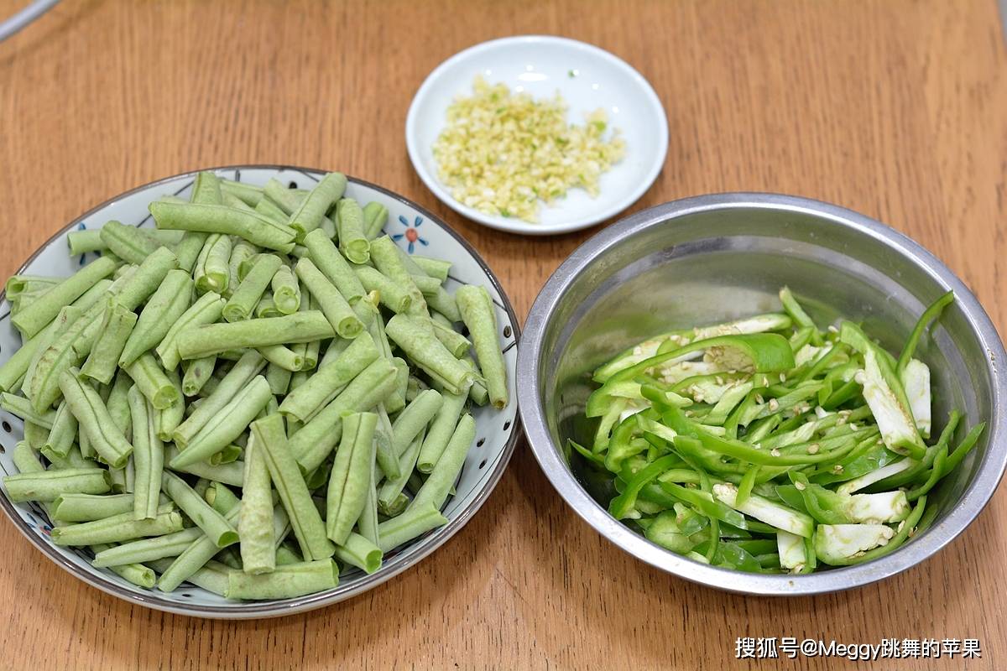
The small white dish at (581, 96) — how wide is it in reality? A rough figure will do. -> 110 mm
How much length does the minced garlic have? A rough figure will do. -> 79 mm
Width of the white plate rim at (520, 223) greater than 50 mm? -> yes
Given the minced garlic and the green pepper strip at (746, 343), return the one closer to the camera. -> the green pepper strip
